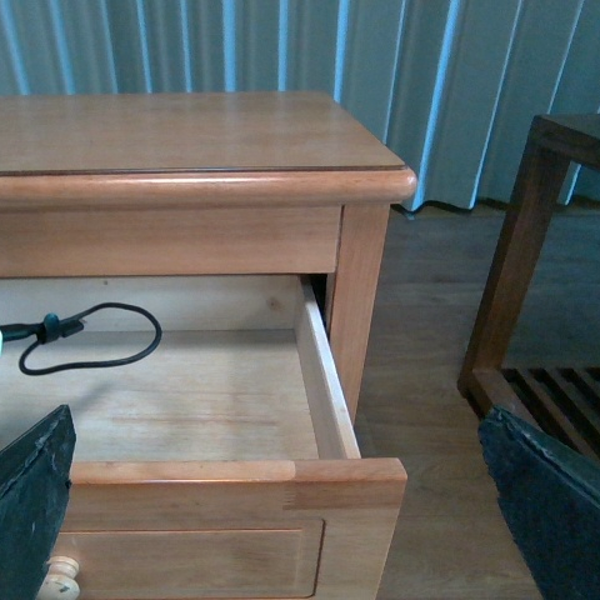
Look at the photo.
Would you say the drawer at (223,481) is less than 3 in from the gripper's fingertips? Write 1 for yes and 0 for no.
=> 0
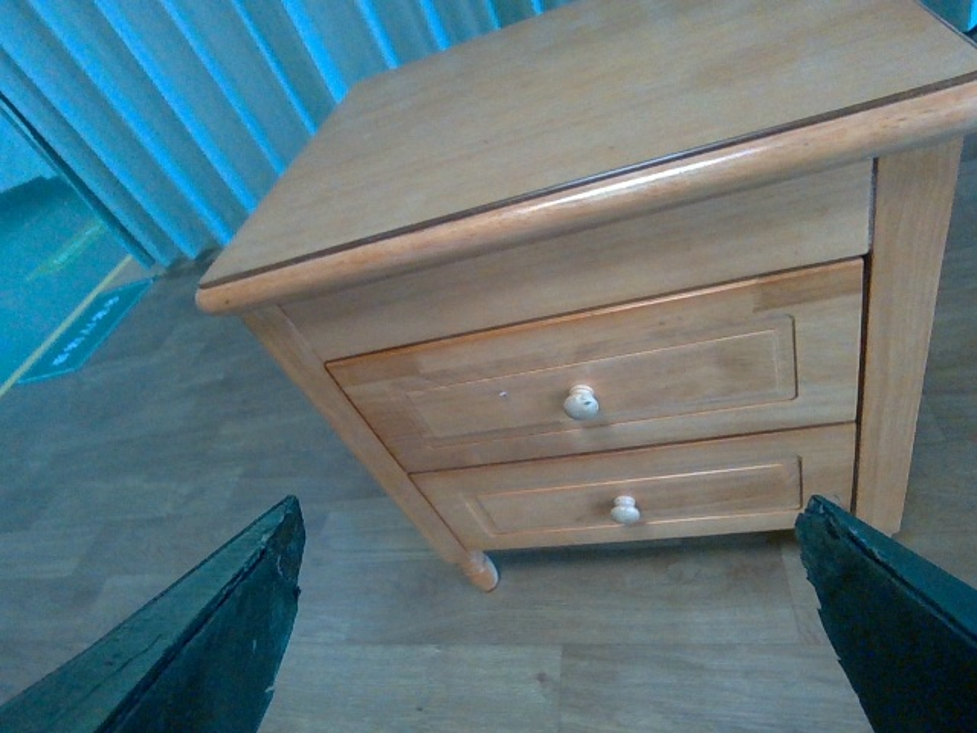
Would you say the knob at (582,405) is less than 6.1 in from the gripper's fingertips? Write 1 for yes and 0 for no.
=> 0
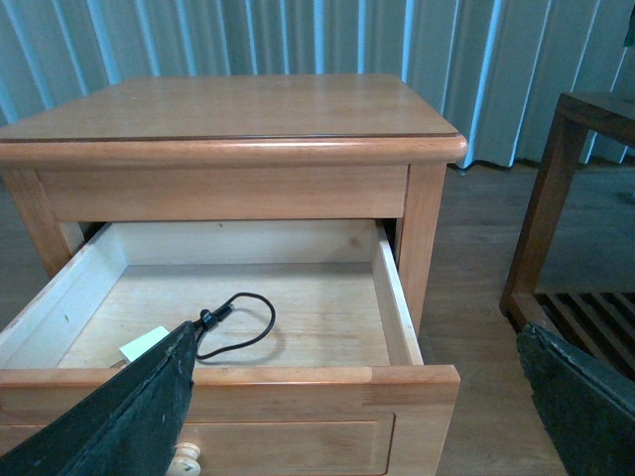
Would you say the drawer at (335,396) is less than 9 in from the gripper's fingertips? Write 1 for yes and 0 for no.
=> 1
